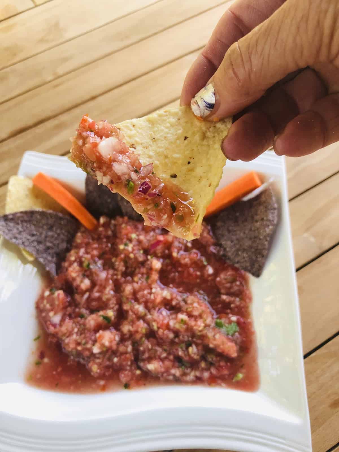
What is the distance between the carrot stick located at x=64, y=199 and the blue corn tortilla chip located at x=247, y=231, measured point to point in millimetres? Leave out the unit. -> 96
How much distance separates the camera from the blue corn tortilla chip located at x=247, y=231 in millimetres? Leave out the unit. -> 244
How much extra distance from the camera does the carrot stick located at x=64, y=199 have compared with the tortilla chip held by hand located at x=157, y=165 in millimetres? Leave out the unit. -> 60
